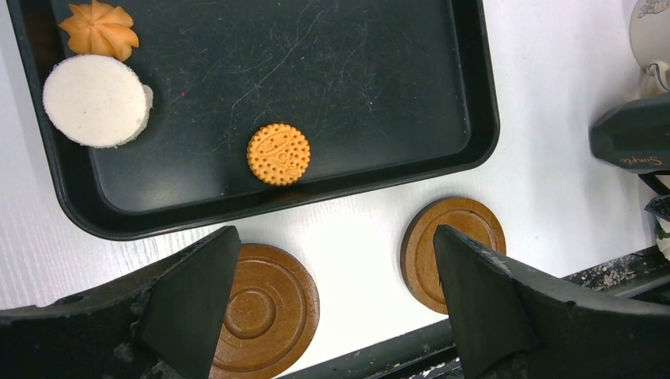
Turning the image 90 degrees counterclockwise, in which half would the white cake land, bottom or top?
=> Bottom
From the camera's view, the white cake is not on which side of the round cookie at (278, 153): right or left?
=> Right
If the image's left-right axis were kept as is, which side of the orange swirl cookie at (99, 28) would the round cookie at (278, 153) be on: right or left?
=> Right
